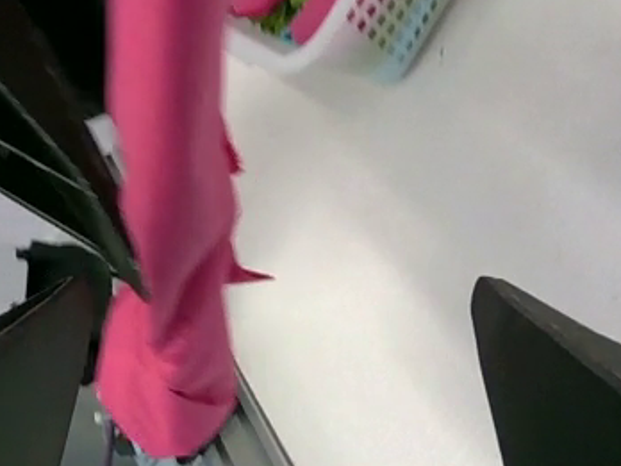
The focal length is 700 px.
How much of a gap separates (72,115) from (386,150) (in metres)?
0.33

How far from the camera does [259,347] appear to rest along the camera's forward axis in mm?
512

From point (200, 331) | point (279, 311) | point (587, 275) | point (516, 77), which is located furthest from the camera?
point (279, 311)

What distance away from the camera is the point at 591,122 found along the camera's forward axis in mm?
382

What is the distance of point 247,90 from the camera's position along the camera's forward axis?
64.1 cm

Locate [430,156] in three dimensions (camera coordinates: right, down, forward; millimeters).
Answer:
(78, -50, 456)

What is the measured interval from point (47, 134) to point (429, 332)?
28.4cm

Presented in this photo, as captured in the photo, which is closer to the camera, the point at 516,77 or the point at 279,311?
the point at 516,77

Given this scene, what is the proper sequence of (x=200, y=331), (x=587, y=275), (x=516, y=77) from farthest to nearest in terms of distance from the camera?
(x=516, y=77)
(x=587, y=275)
(x=200, y=331)

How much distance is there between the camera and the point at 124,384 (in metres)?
0.21

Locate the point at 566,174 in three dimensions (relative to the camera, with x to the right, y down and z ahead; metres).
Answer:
(0.139, -0.032, 0.383)

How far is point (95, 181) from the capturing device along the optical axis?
184 mm

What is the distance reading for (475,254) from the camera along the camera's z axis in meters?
0.41

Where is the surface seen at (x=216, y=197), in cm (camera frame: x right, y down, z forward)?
(-2.2, -0.8, 16.0)

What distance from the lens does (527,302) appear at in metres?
0.13

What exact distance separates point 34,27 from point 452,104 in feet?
1.08

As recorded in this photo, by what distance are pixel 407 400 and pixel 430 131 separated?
0.17 m

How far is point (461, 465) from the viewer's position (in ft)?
1.22

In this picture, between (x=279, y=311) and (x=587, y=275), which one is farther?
(x=279, y=311)

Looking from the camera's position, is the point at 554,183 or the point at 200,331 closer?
the point at 200,331

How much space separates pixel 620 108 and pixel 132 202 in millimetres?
304

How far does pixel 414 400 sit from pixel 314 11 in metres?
0.25

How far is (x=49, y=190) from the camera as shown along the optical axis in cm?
20.5
